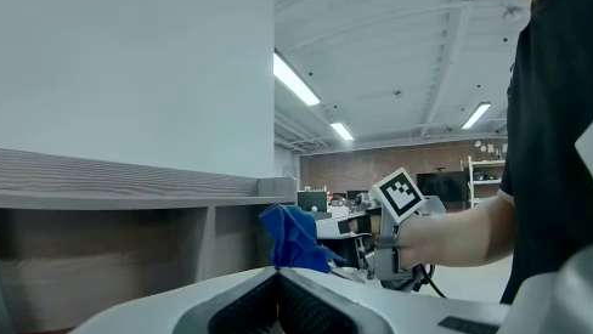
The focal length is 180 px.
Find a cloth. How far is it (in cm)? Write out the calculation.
Location: (293, 239)
Opposite edges: (271, 262), (316, 229)
Span in pixels = sqrt((316 - 271)^2 + (262 - 229)^2) = 56 px
True span: about 8.5 cm
Depth = focal length * true span / span in pixels = 180 * 8.5 / 56 = 27.3 cm
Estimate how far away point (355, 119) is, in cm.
386.2
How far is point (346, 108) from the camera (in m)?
3.402
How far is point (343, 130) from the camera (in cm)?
378.1
